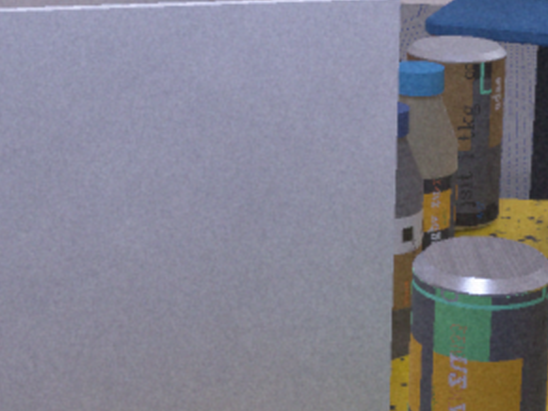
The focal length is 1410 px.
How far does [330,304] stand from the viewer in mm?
589

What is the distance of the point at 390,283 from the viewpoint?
0.592m

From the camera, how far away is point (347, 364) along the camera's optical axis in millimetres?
599

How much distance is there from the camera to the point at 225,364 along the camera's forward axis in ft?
1.924

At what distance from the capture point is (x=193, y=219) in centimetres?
56.3

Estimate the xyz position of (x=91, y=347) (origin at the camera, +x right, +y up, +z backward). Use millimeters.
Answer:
(-73, -56, -571)

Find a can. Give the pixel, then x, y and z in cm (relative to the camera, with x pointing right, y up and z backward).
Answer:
(477,406), at (7.4, -7.3, -51.3)

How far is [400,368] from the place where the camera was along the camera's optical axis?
0.744 metres

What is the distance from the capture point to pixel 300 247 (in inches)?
22.74

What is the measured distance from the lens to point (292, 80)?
1.818 feet

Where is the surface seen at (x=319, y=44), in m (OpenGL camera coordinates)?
(0.018, 0.063, -0.552)
